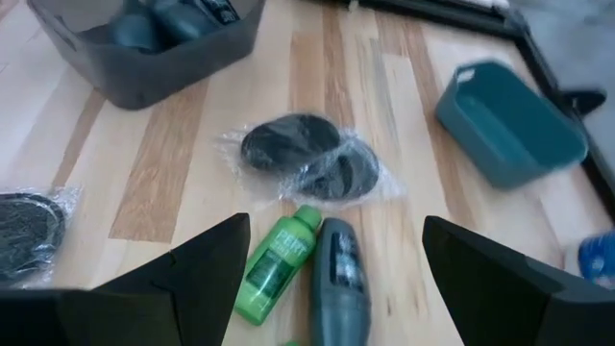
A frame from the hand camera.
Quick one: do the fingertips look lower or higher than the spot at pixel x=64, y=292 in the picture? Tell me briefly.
The fingertips are higher in the picture.
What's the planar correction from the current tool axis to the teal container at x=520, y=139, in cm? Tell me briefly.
You'd move 26.2 cm right and 4.1 cm down.
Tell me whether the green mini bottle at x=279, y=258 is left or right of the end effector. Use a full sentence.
In this image, the green mini bottle at x=279, y=258 sits on the gripper's left.
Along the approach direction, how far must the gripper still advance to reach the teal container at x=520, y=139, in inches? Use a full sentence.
The forward offset of the teal container at x=520, y=139 from the gripper's fingertips along the approach axis is 11.5 in.
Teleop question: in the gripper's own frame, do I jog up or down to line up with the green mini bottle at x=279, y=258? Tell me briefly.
You'd move down.
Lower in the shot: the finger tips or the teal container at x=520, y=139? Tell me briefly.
In the shot, the finger tips appear lower than the teal container at x=520, y=139.
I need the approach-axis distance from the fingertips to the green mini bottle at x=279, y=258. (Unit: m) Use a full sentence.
Along the gripper's pointing direction, the green mini bottle at x=279, y=258 lies ahead of the fingertips by 0.103 m.
